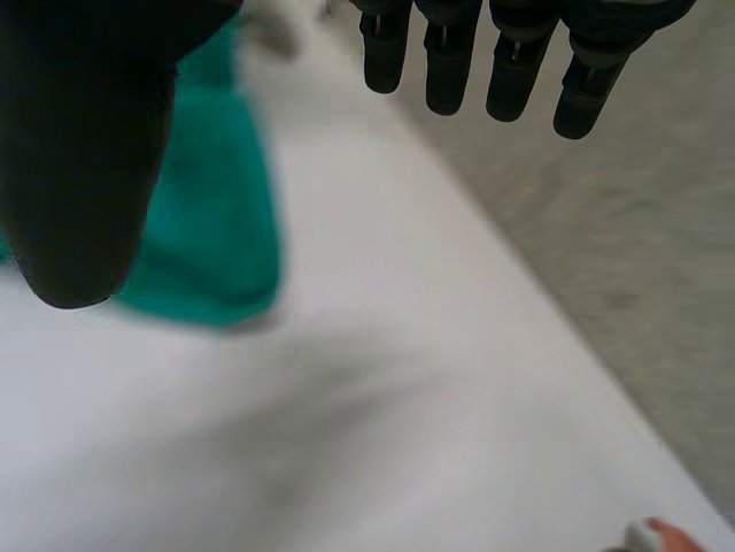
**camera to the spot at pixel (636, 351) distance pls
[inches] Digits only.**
22.3

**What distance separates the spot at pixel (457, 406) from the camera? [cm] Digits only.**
35.8

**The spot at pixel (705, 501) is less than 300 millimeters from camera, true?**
Nope

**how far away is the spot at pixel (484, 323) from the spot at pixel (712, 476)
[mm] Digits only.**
333

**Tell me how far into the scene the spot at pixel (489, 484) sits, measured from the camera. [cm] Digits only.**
32.0

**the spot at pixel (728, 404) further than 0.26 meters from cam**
Yep

